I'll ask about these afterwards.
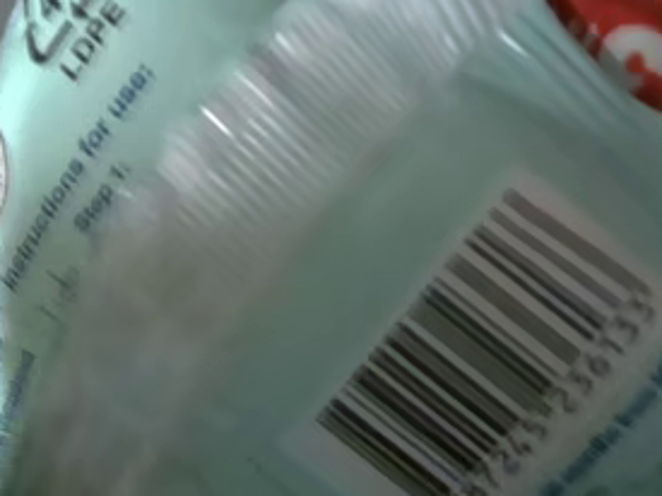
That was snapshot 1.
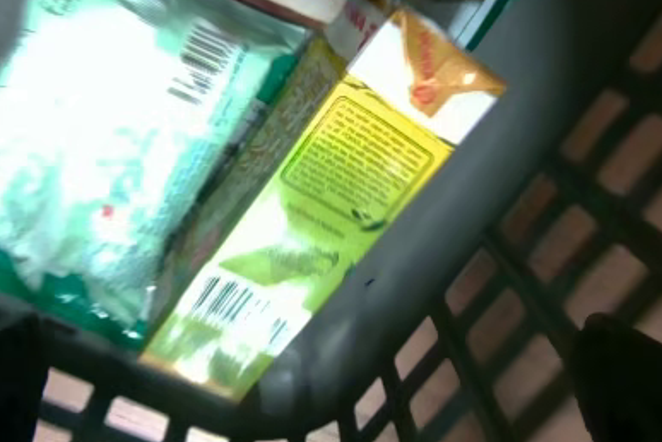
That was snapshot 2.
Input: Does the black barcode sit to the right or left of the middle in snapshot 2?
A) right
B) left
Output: B) left
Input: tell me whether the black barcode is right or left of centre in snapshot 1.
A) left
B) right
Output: B) right
